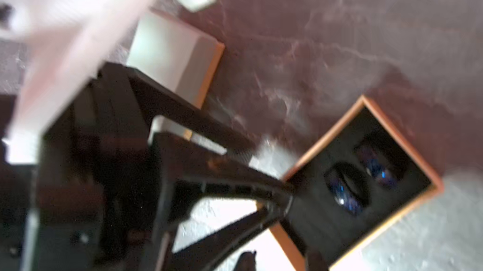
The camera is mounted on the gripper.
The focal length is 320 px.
Q1. Give me the longest visible dimension of the box near (319, 224).
A1. 7.9 cm

Q2. Quick one: depth of the box near (319, 224)?
A2. 15.7 cm

